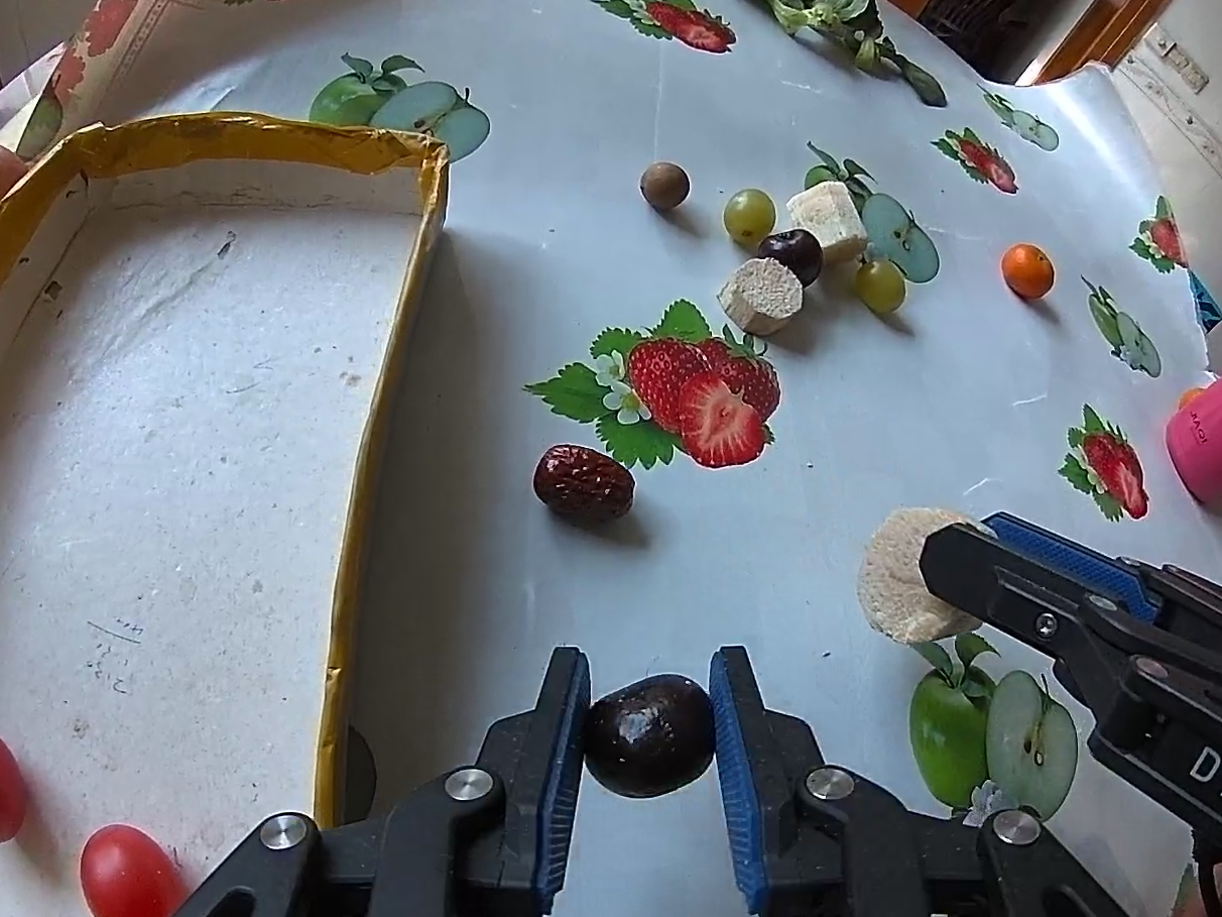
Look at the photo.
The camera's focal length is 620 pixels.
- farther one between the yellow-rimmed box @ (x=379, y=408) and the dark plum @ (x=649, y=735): the yellow-rimmed box
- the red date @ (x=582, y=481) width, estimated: 3.0 centimeters
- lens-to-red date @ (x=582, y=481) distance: 17.6 centimeters
